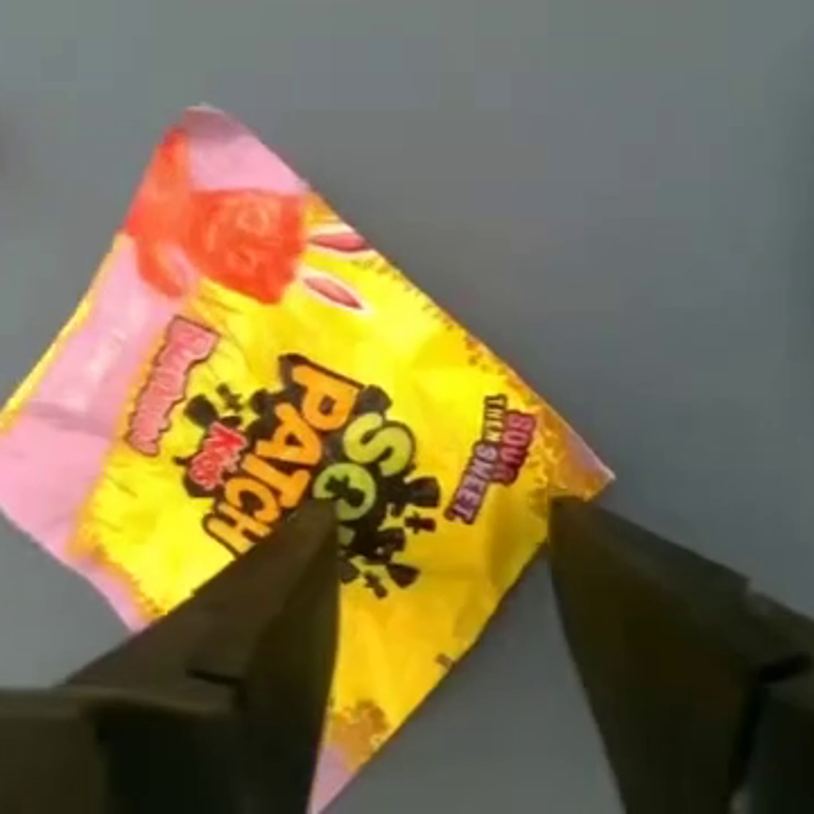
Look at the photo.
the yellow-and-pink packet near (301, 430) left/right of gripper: left
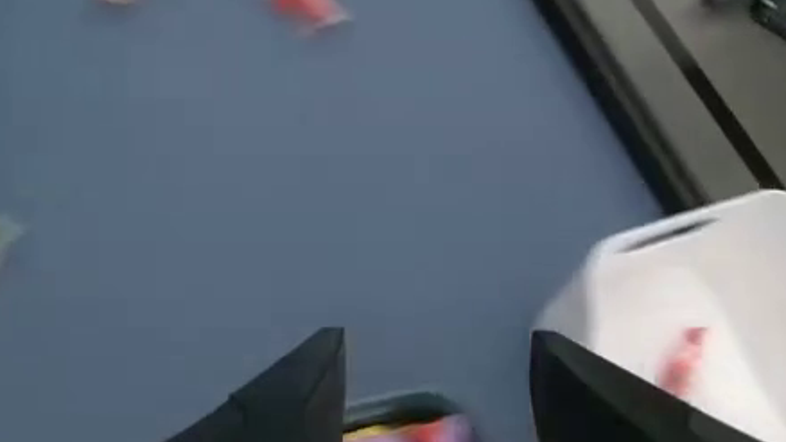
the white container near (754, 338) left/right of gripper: right
